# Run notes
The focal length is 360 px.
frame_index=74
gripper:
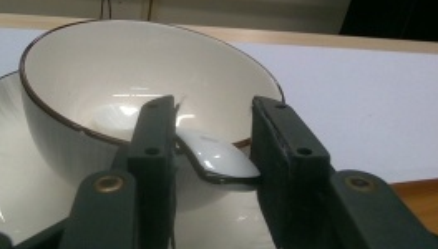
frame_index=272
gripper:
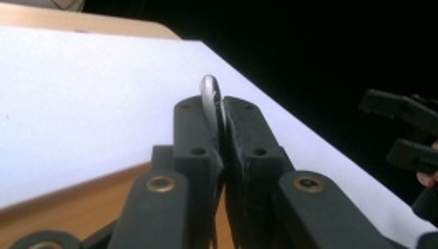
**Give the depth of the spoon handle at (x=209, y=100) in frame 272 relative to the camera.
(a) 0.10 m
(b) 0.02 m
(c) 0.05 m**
(a)

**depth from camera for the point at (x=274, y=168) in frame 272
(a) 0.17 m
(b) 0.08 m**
(b)

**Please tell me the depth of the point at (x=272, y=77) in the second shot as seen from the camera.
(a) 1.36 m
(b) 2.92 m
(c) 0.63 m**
(a)

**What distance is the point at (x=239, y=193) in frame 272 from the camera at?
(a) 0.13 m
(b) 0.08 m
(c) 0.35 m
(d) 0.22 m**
(b)

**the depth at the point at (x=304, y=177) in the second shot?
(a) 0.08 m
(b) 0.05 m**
(a)

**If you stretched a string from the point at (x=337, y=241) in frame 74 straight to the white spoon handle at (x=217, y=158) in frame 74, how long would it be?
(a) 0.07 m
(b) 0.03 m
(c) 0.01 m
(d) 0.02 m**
(b)

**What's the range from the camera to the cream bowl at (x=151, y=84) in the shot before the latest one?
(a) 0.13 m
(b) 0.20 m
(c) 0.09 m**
(b)

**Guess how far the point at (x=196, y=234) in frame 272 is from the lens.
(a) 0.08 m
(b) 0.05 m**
(a)

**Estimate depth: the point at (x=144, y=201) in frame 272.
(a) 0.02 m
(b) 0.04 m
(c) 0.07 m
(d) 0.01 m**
(c)

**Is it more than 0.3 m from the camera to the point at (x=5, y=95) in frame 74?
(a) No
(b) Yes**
(a)

